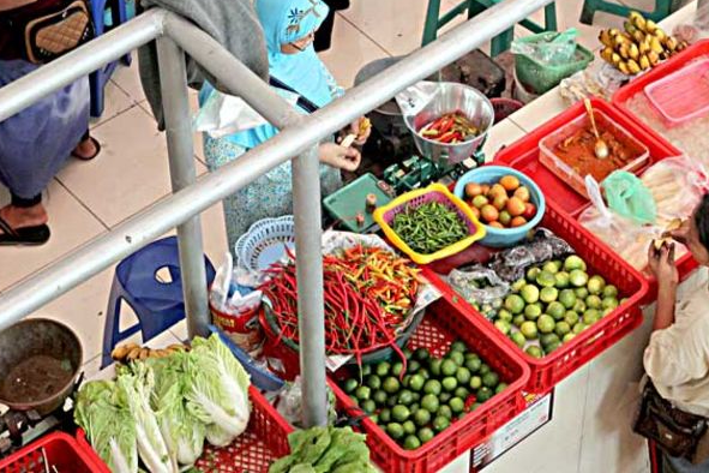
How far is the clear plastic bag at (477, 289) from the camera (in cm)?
475.8
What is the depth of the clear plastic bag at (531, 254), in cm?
485.2
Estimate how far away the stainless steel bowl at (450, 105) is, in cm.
530.1
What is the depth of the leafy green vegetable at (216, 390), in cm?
418.0
